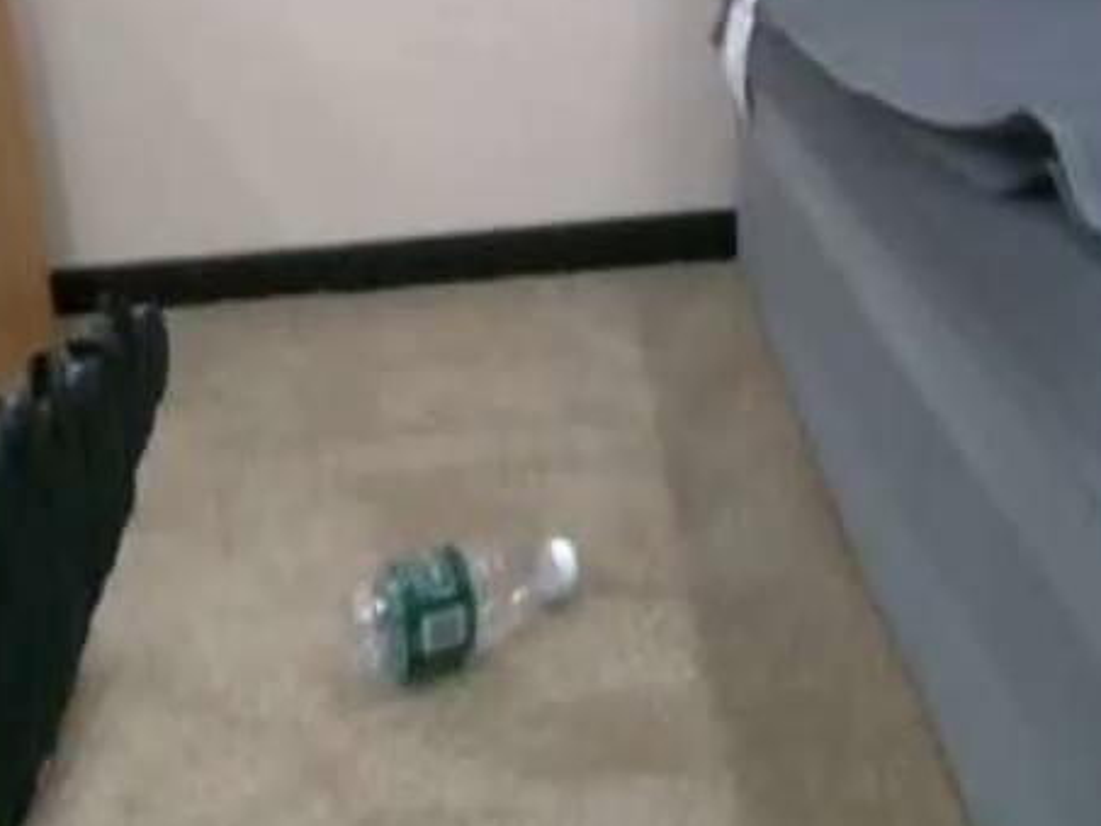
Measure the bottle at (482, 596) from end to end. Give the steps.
Actual size: about 17.6 cm
Edge pixels: (358, 638), (580, 565)
Apparent size = sqrt((580 - 358)^2 + (638 - 565)^2) = 234 px
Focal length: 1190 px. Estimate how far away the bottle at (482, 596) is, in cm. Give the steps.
Depth = focal length * actual size / apparent size = 1190 * 17.6 / 234 = 89.5 cm
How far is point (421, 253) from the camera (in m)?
1.498
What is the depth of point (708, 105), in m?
1.469
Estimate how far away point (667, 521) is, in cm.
101.3
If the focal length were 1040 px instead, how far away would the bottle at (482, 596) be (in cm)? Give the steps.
Depth = focal length * actual size / apparent size = 1040 * 17.6 / 234 = 78.2 cm
